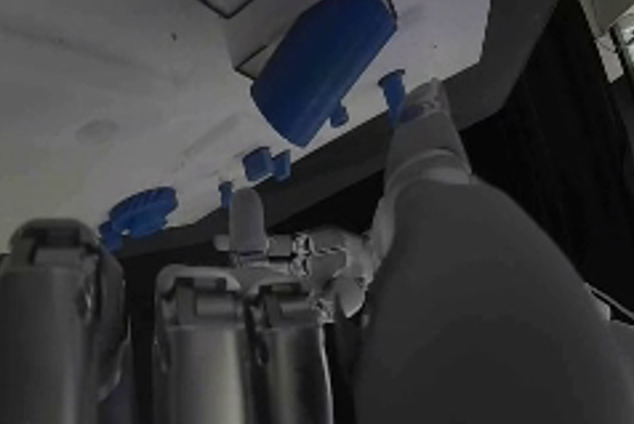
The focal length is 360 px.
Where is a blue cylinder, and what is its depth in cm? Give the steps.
Pixel: (331, 46)
Edges: (289, 30), (355, 80)
Apparent size = sqrt((355 - 289)^2 + (80 - 30)^2) = 83 px
Physical size ≈ 3.0 cm
Depth = focal length * physical size / apparent size = 360 * 3.0 / 83 = 13.0 cm
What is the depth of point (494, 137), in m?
1.27
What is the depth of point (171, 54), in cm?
14.0
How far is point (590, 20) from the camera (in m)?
1.15
